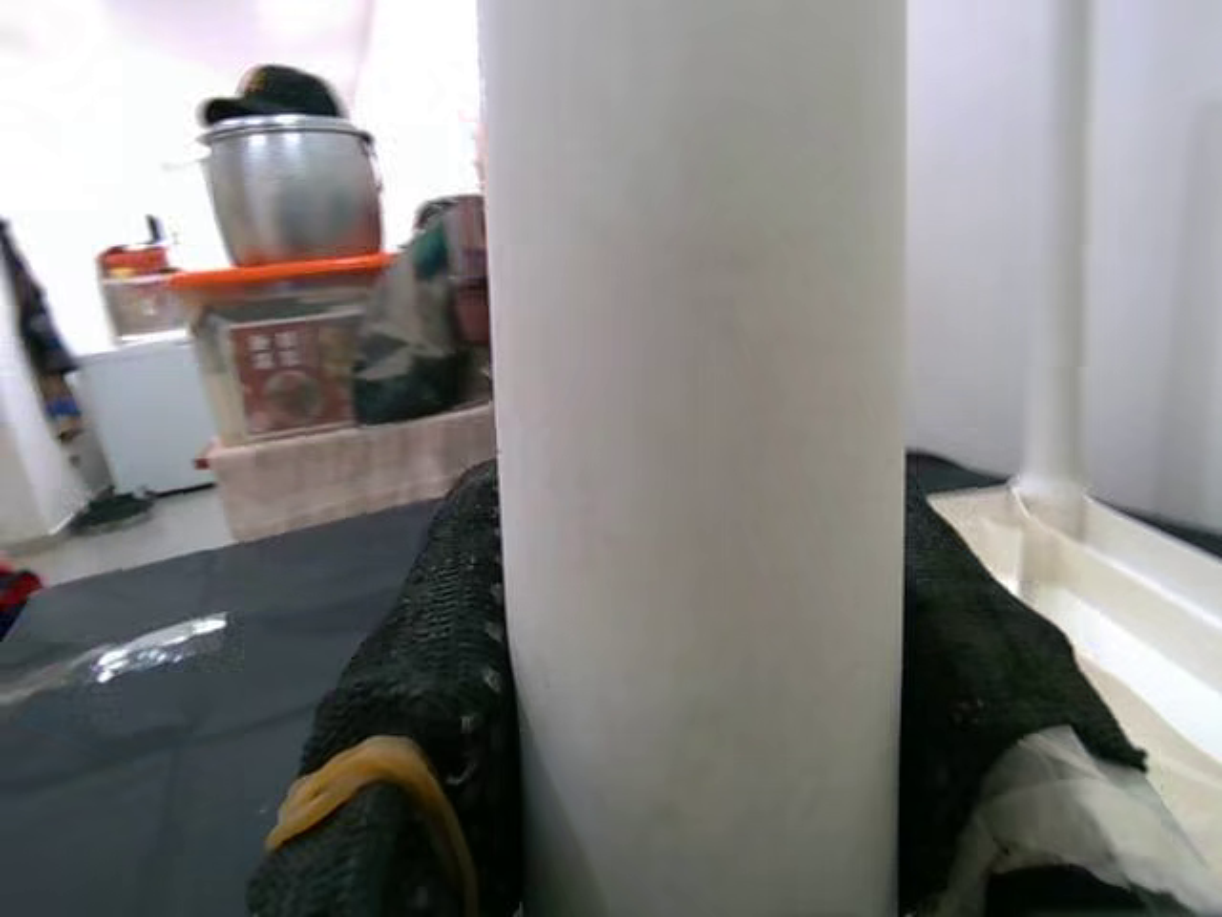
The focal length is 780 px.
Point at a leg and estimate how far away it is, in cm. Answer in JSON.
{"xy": [699, 381], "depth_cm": 5.4}
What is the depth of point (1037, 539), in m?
0.500
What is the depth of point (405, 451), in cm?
119.4
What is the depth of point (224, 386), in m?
1.136
